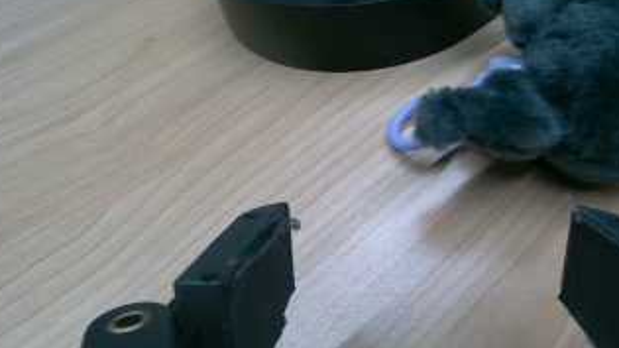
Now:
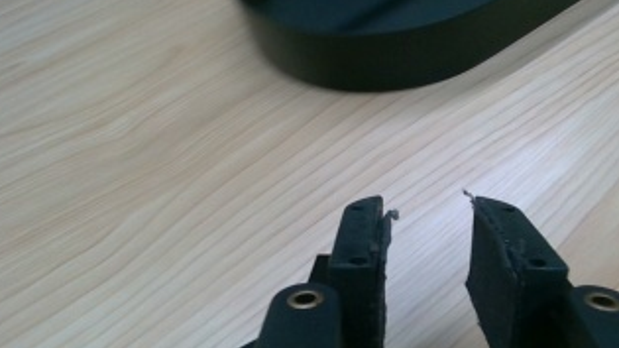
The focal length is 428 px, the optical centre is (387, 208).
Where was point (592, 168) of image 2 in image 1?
hidden
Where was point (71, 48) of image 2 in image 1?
[31, 44]
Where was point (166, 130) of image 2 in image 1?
[145, 119]
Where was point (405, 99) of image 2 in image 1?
[396, 74]
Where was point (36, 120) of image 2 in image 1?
out of view
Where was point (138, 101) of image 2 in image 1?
[111, 92]
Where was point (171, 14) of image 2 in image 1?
[140, 6]
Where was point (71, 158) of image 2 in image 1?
[41, 153]
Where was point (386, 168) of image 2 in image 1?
[383, 140]
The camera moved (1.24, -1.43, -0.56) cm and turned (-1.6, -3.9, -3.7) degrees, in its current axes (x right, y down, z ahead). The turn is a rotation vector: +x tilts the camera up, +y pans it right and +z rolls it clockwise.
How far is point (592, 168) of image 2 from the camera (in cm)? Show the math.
In image 1: hidden, so can't triangulate
Depth ≈ 15.9 cm
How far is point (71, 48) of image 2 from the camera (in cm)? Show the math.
In image 1: (31, 44)
Lens distortion: small
Without the rotation = (31, 44) rotated by (1.6, 3.9, 3.7) degrees = (85, 18)
Disparity in y = 18 - 48 = -30 px
Pixels from centre = 18 - 208 = -190 px
Depth = (focal length × move down - pixels from centre × move ahead) / disparity = (428 × (-1.43) - (-190) × (-0.56)) / (-30) = (-612.04 - 106.4) / (-30) = -718.44 / (-30) = 23.9 cm
